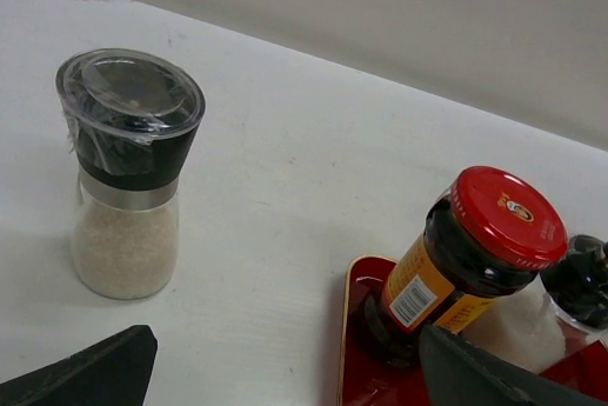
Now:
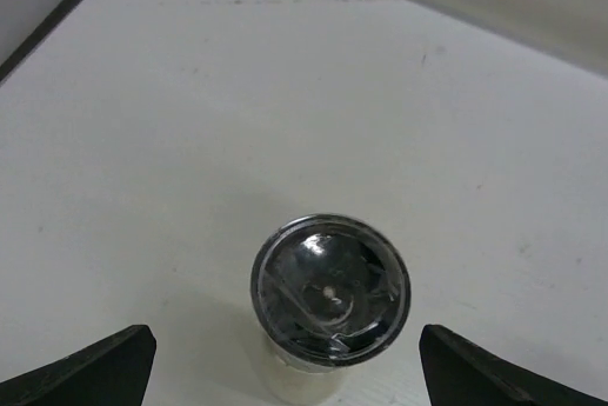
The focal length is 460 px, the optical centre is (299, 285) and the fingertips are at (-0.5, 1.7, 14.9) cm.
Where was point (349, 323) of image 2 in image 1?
[158, 106]
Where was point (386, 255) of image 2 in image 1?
[175, 70]
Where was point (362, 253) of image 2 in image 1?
[155, 67]
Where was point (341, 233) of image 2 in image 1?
[133, 56]
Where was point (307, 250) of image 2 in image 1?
[106, 65]
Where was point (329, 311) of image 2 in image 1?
[138, 100]
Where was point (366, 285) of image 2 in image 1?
[164, 86]
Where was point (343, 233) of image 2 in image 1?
[135, 56]
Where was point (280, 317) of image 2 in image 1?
[93, 106]
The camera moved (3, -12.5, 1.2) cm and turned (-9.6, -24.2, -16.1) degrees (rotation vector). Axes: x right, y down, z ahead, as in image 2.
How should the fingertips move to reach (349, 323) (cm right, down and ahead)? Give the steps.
Same point in image 1: (158, 106)
Lens distortion: small
With the camera's turn undone = (158, 106) rotated by (9.6, 24.2, 16.1) degrees = (422, 7)
Parallax in y = 7 - 323 = -316 px
Pixels from centre = 7 - 285 = -278 px
Depth = (focal length * move down - pixels from centre * move ahead) / parallax = (460 * (-12.5) - (-278) * 1.2) / (-316) = (-5750 - (-333.6)) / (-316) = -5416.4 / (-316) = 17.1 cm
Right of the camera = (x - centre x) * depth / focal length = (349 - 299) * 17.1 / 460 = 1.9 cm
Down from the camera = (y - centre y) * depth / focal length = (323 - 285) * 17.1 / 460 = 1.4 cm
From the fingertips = (right, down, depth) - fingertips = (1.9, 1.4, 17.1) - (-0.5, 1.7, 14.9) = (2.4, -0.3, 2.2) cm
Between the fingers? no
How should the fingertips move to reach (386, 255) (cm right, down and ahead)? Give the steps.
Same point in image 1: (175, 70)
Lens distortion: small
With the camera's turn undone = (175, 70) rotated by (9.6, 24.2, 16.1) degrees = (452, -35)
Parallax in y = -35 - 255 = -290 px
Pixels from centre = -35 - 285 = -320 px
Depth = (focal length * move down - pixels from centre * move ahead) / parallax = (460 * (-12.5) - (-320) * 1.2) / (-290) = (-5750 - (-384)) / (-290) = -5366 / (-290) = 18.5 cm
Right of the camera = (x - centre x) * depth / focal length = (386 - 299) * 18.5 / 460 = 3.5 cm
Down from the camera = (y - centre y) * depth / focal length = (255 - 285) * 18.5 / 460 = -1.2 cm
From the fingertips = (right, down, depth) - fingertips = (3.5, -1.2, 18.5) - (-0.5, 1.7, 14.9) = (4.0, -2.9, 3.6) cm
Between the fingers? no
